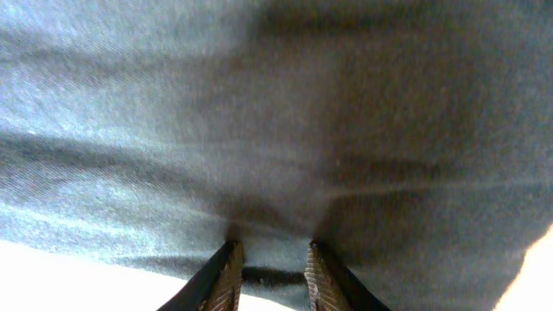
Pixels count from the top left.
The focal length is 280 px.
What is the two-direction offset between the gripper axis and the garment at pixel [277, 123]?
[A] 1 mm right; 45 mm up
[B] 1 mm right; 45 mm down
[A]
